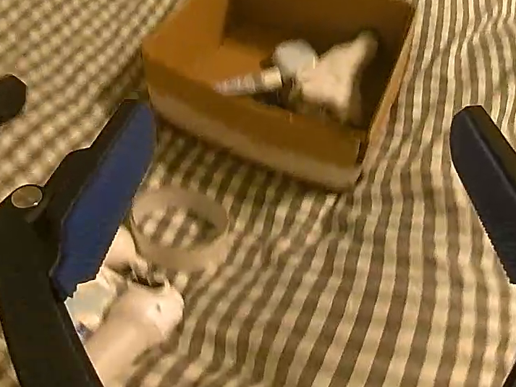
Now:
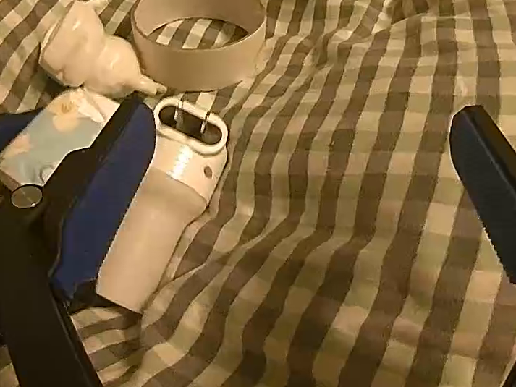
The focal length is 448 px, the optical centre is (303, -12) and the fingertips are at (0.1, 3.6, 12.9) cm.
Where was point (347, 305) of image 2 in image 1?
out of view
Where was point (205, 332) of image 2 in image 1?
out of view
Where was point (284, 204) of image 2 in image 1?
[232, 358]
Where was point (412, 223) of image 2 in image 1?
[306, 382]
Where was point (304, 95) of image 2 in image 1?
[251, 289]
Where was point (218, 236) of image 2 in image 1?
[187, 368]
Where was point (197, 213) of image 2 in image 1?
[160, 342]
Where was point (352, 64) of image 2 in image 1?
[286, 274]
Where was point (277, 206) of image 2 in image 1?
[228, 358]
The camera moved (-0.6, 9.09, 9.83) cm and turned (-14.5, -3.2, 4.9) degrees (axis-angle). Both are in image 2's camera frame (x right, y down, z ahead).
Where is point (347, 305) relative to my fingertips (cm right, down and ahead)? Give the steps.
Match in image 1: out of view, so can't triangulate
Estimated depth ≈ 11.1 cm
Right of the camera ≈ 1.4 cm
Down from the camera ≈ 9.7 cm
From the fingertips = (right, down, depth) - fingertips = (1.4, 9.7, 11.1) - (0.1, 3.6, 12.9) = (1.3, 6.1, -1.8) cm
Would the fingertips close on that exact spot? no
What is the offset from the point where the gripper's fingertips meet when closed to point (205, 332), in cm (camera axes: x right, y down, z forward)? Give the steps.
Match in image 1: out of view, so can't triangulate
Estimated depth ≈ 11.9 cm
Right of the camera ≈ -3.4 cm
Down from the camera ≈ 12.0 cm
From the fingertips = (right, down, depth) - fingertips = (-3.4, 12.0, 11.9) - (0.1, 3.6, 12.9) = (-3.5, 8.4, -1.0) cm
Would the fingertips close on that exact spot? no
